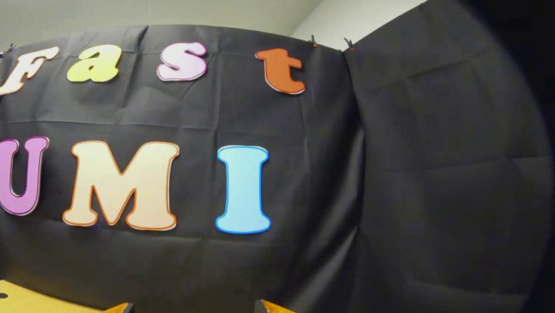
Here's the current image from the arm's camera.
- Could you estimate how far pixel (146, 166) is from the camera in centimeters?
- 63.3 centimetres
- From the camera, how far is pixel (66, 265) in centimeters?
- 43.7 centimetres
- Would you say pixel (194, 16) is behind pixel (48, 107), depth-wise, from the camera's view? (yes/no)
- Yes
